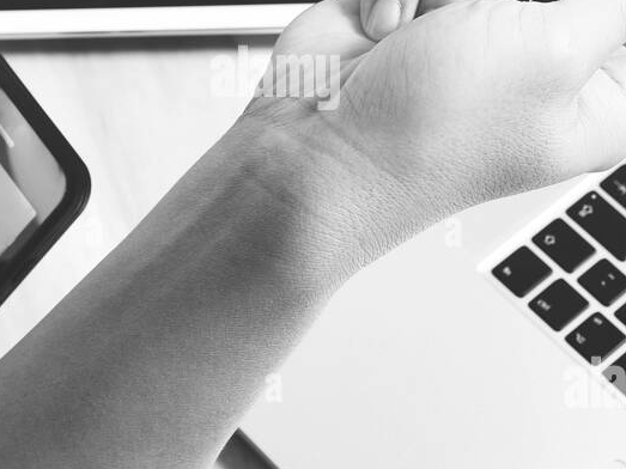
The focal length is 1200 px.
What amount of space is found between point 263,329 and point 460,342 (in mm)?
140

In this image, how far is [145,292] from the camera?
46 cm

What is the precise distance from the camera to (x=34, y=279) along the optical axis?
59 centimetres

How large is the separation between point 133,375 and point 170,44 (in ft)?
0.80

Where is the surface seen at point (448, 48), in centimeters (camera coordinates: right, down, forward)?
(5, -7, 45)

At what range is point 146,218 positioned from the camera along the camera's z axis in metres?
0.49

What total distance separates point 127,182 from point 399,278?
5.9 inches

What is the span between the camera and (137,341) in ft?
1.49

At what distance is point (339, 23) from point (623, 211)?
0.18 meters

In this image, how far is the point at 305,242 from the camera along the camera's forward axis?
18.0 inches

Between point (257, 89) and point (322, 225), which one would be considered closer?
point (322, 225)

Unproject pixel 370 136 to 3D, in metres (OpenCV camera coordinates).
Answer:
(0.02, -0.04, 0.47)

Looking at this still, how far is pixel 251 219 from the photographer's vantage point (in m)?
0.46

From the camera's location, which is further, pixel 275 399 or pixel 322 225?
pixel 275 399

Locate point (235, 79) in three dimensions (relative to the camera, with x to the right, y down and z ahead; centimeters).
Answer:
(-4, -8, 63)

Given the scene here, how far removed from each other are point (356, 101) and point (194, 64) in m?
0.19

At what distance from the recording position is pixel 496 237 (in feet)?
1.94

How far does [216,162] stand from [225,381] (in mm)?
91

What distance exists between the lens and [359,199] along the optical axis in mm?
463

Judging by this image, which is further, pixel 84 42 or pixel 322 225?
pixel 84 42

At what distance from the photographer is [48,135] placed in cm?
52
